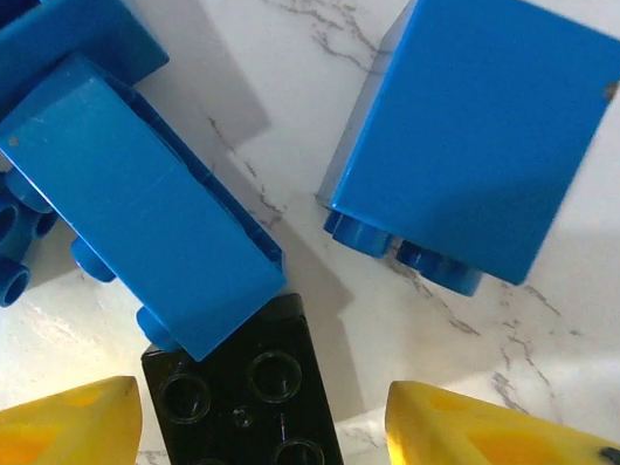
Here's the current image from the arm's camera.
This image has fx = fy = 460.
- If a robot mixed up left and right and fetched what it thought was the right one of the blue lego at (139, 210) and the black lego at (245, 410) in this image, which would it bring, the blue lego at (139, 210) or the black lego at (245, 410)?
- The blue lego
- Which side of the image, left or right, is farther from the blue lego at (139, 210)?
- Right
- In a Cartesian frame with y pointing up over the image, would subtracting the y of the blue lego at (139, 210) from the y of the black lego at (245, 410) give a positive or negative number?
- Negative
